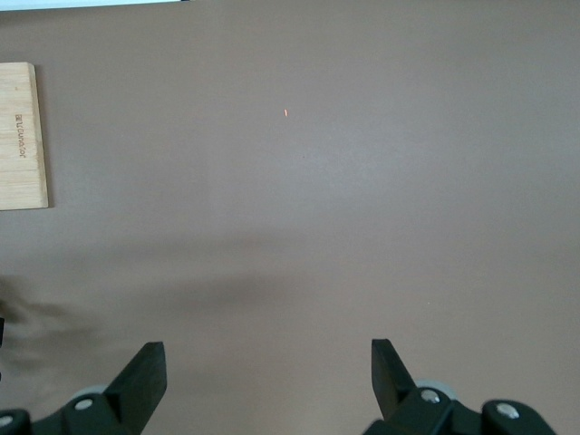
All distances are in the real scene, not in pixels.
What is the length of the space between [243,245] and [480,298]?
1.420 ft

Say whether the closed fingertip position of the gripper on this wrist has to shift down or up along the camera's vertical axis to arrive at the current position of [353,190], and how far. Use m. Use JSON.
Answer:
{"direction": "up", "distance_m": 0.108}

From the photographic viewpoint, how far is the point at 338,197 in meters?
0.607

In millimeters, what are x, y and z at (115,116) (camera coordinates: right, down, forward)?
(-302, -175, 594)

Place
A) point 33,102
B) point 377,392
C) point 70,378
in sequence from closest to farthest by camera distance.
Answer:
1. point 377,392
2. point 33,102
3. point 70,378

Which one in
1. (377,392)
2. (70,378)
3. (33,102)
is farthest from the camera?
(70,378)

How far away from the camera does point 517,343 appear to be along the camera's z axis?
2.061ft

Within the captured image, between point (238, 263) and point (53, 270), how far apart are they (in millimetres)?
327

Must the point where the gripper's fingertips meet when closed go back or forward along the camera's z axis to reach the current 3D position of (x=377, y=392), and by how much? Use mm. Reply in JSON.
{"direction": "back", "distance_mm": 25}

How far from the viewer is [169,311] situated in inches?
24.42

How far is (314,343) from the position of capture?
0.626m

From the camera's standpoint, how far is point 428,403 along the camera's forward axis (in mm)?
100

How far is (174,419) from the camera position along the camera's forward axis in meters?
0.635

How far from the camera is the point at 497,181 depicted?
60.6 cm

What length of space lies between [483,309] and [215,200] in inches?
20.22

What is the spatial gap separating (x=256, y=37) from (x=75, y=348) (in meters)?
0.631

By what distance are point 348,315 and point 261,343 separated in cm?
16.3

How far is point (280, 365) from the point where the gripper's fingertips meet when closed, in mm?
508

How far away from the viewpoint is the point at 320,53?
23.18 inches

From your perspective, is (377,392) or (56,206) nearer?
(377,392)

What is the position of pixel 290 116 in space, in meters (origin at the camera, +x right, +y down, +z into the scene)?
(-0.003, -0.174, 0.596)

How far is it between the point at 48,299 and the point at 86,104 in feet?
1.145

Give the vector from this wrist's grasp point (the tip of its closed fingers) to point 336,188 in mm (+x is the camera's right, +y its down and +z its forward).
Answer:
(87, -111, 442)

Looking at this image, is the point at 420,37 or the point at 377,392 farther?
the point at 420,37

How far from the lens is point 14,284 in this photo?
61.4 cm

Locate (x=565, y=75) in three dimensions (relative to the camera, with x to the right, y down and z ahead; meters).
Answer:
(0.467, -0.245, 0.593)
